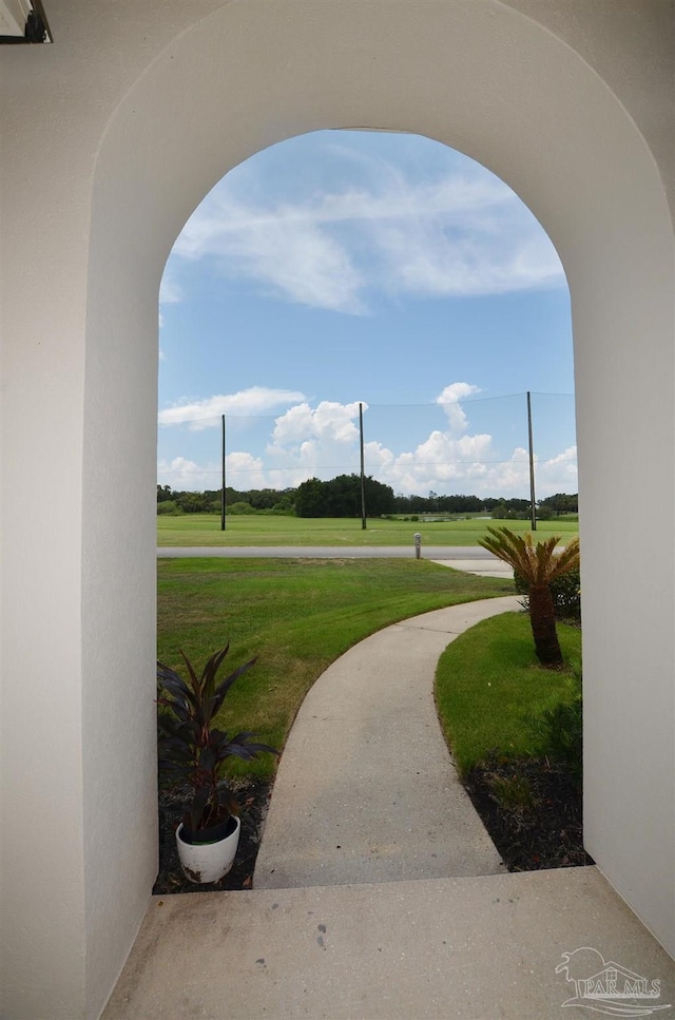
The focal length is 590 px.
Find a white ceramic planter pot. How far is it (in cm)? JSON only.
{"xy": [208, 857], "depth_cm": 215.7}
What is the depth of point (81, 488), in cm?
194.2
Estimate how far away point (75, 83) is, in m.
1.961
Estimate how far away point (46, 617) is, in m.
1.938
